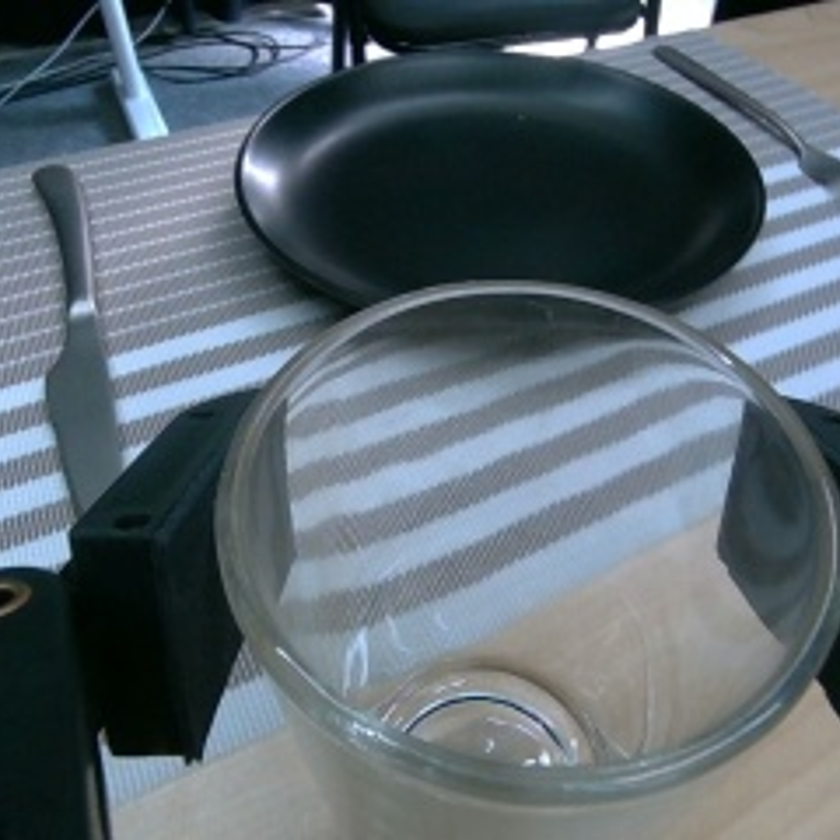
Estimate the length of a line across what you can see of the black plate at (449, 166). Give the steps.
Physical size ≈ 20.8 cm
Opposite edges: (239, 178), (757, 178)
Apparent size = 757 - 239 = 518 px
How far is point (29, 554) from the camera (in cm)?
21.4
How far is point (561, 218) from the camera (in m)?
0.319
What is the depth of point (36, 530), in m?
0.220
